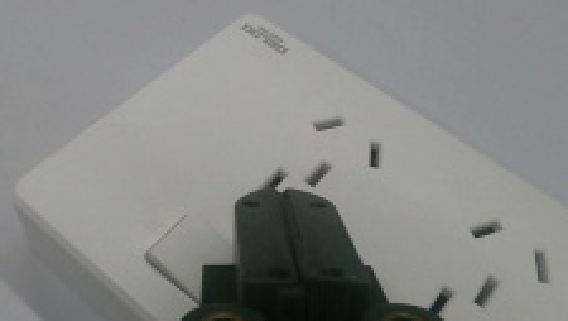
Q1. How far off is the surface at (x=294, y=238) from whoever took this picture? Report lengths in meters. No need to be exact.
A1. 0.09 meters.

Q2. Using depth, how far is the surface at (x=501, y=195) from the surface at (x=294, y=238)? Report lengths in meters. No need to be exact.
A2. 0.08 meters.

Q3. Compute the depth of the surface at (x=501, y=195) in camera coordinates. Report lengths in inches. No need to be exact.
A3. 6 inches.

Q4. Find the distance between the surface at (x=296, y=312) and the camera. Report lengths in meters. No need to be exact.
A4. 0.07 meters.

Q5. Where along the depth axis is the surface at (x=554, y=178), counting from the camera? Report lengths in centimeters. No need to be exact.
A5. 18 centimeters.

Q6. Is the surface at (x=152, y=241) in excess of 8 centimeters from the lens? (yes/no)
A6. Yes.

